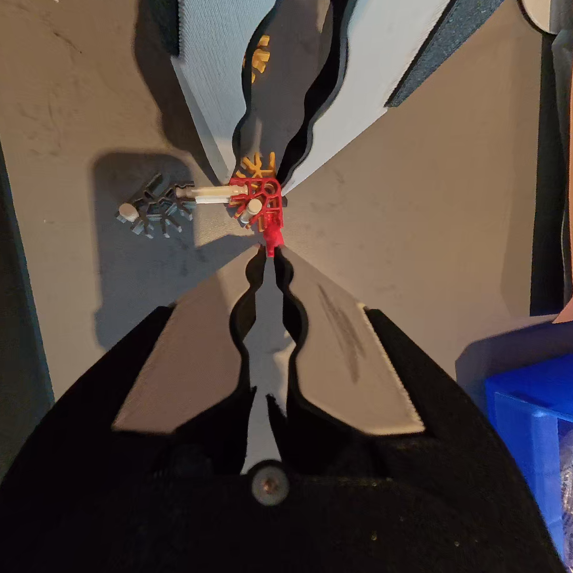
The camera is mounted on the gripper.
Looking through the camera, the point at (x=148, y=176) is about 16.0 cm away.
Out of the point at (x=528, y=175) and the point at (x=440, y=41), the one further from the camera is the point at (x=528, y=175).
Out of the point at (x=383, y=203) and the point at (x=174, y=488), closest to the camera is the point at (x=174, y=488).
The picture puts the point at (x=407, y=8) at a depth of 8.5 cm.
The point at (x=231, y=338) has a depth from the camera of 8.4 cm.
